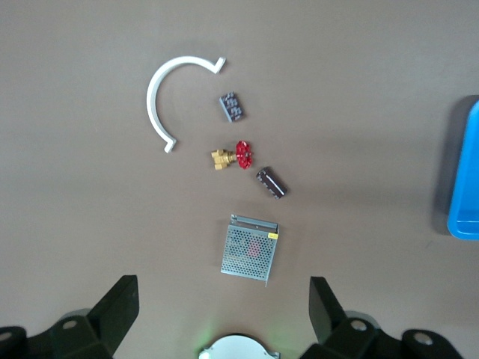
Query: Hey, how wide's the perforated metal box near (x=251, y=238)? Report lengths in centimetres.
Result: 9.9 cm
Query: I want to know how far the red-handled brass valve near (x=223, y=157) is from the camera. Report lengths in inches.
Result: 21.5 in
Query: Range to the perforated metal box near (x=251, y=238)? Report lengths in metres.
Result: 0.574 m
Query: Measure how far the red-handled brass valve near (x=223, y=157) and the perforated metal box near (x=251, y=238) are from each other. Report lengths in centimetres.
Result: 17.0 cm
